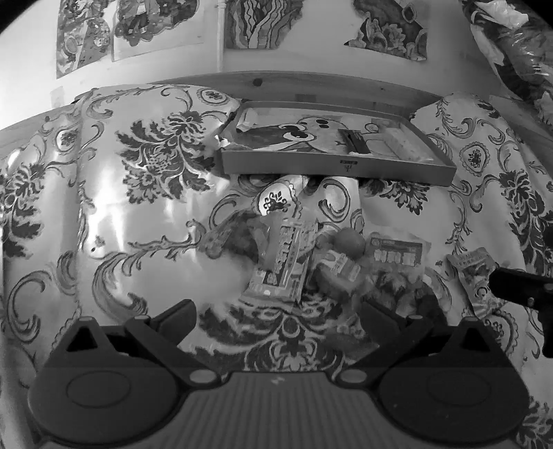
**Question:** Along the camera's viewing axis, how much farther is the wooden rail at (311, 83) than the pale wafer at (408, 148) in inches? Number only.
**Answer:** 5.1

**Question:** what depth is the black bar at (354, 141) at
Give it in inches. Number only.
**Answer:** 16.0

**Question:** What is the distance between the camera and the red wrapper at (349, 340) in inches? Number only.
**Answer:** 7.4

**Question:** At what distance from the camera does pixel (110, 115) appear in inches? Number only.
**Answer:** 12.2

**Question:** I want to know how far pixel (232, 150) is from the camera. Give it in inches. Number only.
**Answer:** 12.6

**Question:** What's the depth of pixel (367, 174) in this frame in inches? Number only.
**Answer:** 13.2

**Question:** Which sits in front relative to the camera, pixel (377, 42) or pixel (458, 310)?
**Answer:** pixel (458, 310)

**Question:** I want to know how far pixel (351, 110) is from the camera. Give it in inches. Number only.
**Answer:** 20.0

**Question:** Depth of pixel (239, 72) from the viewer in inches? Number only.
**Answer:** 18.8

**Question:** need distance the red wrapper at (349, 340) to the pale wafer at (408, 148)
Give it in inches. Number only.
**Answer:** 13.0

